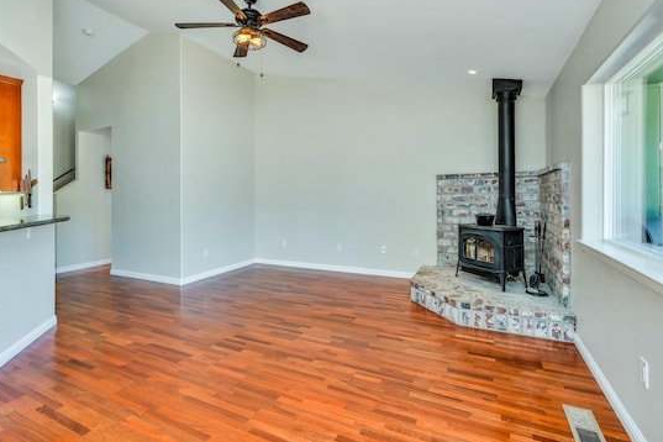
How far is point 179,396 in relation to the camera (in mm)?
2264

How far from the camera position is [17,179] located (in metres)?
3.36

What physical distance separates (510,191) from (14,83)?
515 cm

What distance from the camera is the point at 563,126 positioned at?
3.30 m

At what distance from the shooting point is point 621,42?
1.88 metres

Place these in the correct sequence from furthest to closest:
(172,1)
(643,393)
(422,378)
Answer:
(172,1)
(422,378)
(643,393)

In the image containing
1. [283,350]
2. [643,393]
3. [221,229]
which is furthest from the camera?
[221,229]

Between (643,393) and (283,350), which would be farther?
(283,350)

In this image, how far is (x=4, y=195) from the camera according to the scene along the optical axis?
3.69 m

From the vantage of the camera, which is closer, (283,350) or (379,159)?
(283,350)

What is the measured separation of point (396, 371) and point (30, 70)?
396 centimetres

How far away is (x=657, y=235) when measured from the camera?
77.1 inches

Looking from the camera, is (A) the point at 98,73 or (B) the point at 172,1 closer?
(B) the point at 172,1

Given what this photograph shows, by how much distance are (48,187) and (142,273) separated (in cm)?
228

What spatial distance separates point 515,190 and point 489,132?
3.23 ft

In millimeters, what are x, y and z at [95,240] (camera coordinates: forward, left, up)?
(6447, 4185, -330)

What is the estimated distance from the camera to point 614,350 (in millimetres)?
2089

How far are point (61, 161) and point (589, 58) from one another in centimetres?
794

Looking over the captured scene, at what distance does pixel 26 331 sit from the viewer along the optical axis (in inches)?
122

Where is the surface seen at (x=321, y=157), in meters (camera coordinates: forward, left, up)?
(5.85, 0.16, 1.07)

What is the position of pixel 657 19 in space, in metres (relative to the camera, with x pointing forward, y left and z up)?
(1.62, -1.60, 0.99)

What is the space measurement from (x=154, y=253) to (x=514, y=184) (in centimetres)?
498

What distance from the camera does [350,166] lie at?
18.5 feet
